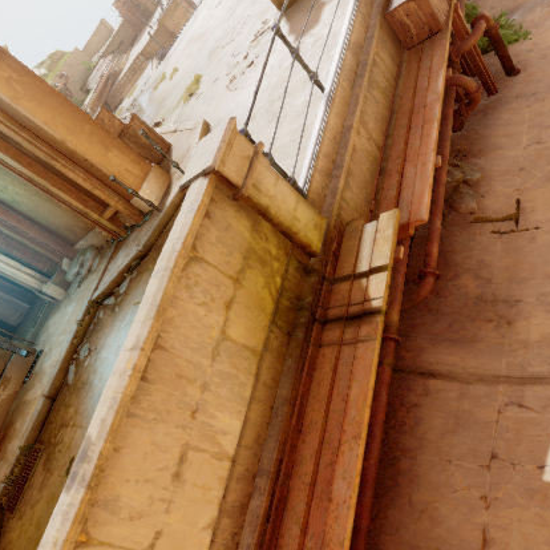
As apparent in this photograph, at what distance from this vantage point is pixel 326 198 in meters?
5.02

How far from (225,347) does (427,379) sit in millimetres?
2496

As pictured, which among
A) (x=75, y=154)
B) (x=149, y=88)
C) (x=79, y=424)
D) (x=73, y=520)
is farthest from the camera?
(x=149, y=88)

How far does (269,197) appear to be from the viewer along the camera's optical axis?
4.20 meters

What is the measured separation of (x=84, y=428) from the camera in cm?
574

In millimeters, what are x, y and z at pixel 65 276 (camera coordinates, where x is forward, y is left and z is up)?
(9838, 4921, -86)

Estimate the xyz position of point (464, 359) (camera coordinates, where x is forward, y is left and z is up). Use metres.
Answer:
(4.79, -2.12, -0.97)

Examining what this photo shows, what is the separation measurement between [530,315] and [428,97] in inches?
122

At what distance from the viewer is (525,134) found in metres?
6.88

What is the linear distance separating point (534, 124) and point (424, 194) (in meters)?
3.25

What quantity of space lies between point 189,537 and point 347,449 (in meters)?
1.38

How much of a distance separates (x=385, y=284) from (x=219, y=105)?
657 centimetres

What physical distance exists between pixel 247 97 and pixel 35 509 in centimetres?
748

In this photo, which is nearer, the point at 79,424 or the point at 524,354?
the point at 524,354

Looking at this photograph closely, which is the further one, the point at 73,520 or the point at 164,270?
the point at 164,270

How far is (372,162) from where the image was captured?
18.9 ft

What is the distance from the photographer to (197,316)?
343 centimetres

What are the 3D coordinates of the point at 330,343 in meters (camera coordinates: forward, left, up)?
(4.06, -0.52, -0.68)

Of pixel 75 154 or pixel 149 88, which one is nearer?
pixel 75 154

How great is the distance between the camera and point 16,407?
319 inches

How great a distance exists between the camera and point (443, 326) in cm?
515

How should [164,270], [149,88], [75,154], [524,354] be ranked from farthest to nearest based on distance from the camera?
[149,88] → [75,154] → [524,354] → [164,270]

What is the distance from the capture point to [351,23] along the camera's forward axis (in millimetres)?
6317
